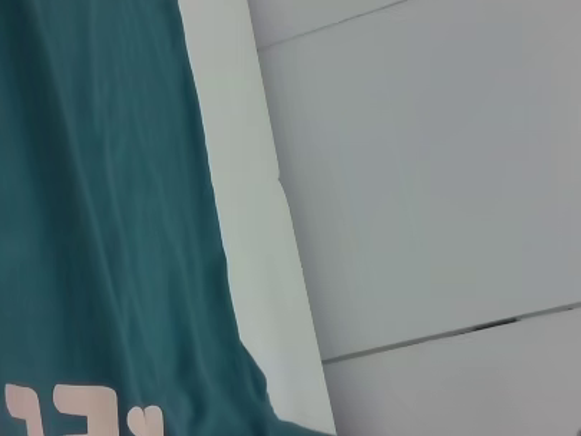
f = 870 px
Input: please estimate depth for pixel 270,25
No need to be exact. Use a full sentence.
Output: Pixel 270,25 lies at roughly 1047 millimetres from the camera.
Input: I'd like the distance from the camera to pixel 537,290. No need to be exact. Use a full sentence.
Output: Measured from the camera, pixel 537,290 is 904 millimetres away.
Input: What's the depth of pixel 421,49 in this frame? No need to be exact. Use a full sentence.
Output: Measured from the camera, pixel 421,49 is 993 millimetres away.
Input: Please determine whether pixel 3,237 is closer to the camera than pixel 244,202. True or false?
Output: True.
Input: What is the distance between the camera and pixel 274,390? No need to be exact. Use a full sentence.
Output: In camera coordinates, pixel 274,390 has a depth of 688 millimetres.
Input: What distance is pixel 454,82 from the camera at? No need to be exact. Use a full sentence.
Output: The camera sees pixel 454,82 at a depth of 975 millimetres.
